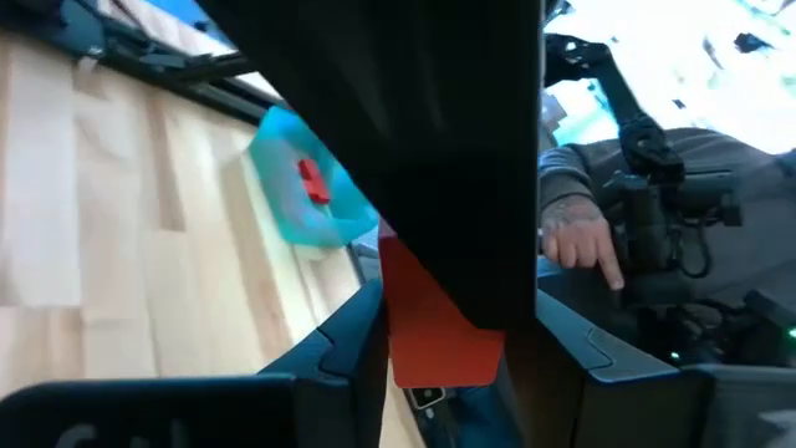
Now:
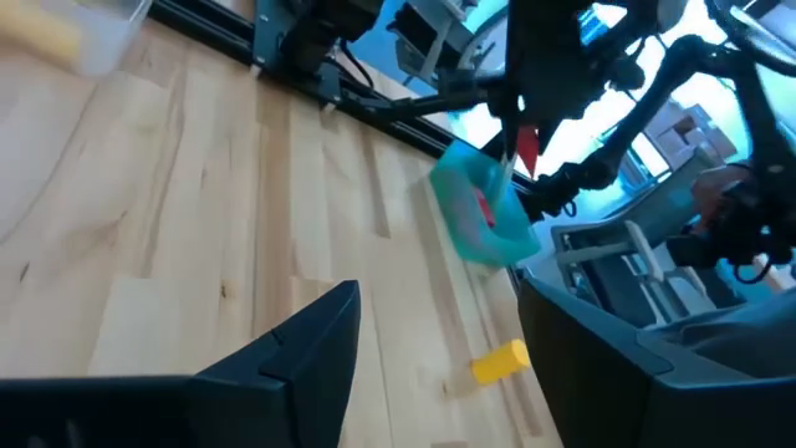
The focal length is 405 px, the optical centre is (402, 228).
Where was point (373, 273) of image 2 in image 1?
[154, 279]
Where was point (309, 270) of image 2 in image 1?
[36, 293]
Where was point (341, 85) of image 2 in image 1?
[106, 33]
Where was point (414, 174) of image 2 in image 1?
[227, 150]
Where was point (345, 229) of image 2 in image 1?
[108, 228]
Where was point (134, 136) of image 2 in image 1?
out of view
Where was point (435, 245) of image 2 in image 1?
[253, 233]
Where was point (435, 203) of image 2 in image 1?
[255, 182]
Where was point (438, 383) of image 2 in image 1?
hidden
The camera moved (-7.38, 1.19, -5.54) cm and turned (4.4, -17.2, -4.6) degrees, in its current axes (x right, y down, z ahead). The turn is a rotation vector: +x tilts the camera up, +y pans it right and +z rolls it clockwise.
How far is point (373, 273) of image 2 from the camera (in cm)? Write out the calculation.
Match in image 1: (154, 279)
Lens distortion: small
Corrected for the turn = (154, 279) rotated by (-4.4, 17.2, 4.6) degrees = (293, 290)
Shift in x = 293 - 373 = -80 px
Pixels from centre = 293 - 402 = -109 px
Depth = (focal length * move right - pixels from centre * move ahead) / shift = (405 * (-7.38) - (-109) * (-5.54)) / (-80) = (-2988.9 - 603.86) / (-80) = -3592.76 / (-80) = 44.9 cm
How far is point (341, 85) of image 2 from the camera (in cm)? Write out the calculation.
Match in image 1: (106, 33)
Lens distortion: small
Corrected for the turn = (106, 33) rotated by (-4.4, 17.2, 4.6) degrees = (280, 79)
Shift in x = 280 - 341 = -61 px
Pixels from centre = 280 - 402 = -122 px
Depth = (focal length * move right - pixels from centre * move ahead) / shift = (405 * (-7.38) - (-122) * (-5.54)) / (-61) = (-2988.9 - 675.88) / (-61) = -3664.78 / (-61) = 60.1 cm
